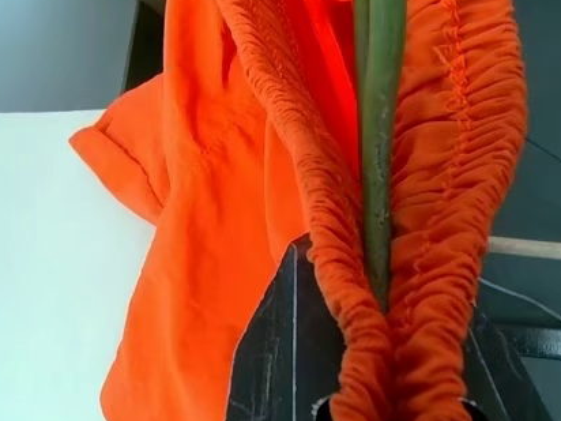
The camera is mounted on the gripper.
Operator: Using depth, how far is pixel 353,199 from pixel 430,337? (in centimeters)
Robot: 2.4 cm.
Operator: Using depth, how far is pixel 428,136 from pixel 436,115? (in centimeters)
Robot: 0.4 cm.
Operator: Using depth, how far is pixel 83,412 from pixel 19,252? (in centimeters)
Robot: 12.0 cm.
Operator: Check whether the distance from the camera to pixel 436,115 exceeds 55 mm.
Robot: Yes.
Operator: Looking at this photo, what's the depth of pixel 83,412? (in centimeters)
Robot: 31.4 cm.
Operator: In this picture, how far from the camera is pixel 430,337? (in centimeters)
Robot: 6.2 cm.
